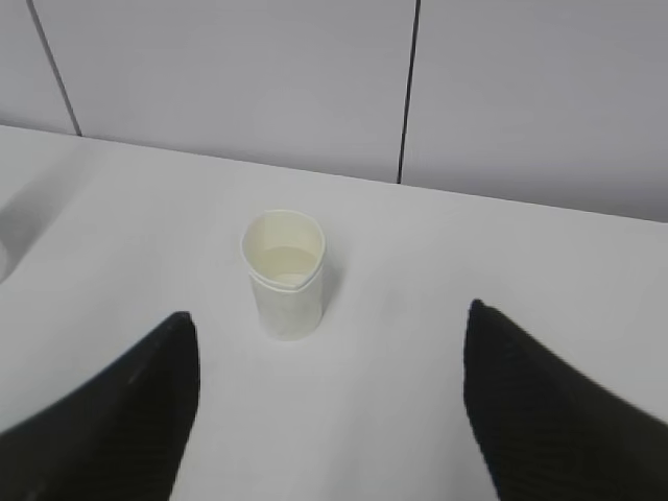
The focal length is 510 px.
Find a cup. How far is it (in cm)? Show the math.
Position in the image: (284, 240)
Edges: (283, 210), (283, 339)
Span in the image = 339 − 210 = 129 px
True span ≈ 10.6 cm
Depth = focal length × true span ÷ span in the image = 510 × 10.6 ÷ 129 = 41.9 cm
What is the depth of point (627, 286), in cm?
46.5
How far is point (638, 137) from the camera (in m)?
0.496
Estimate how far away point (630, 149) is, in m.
0.508
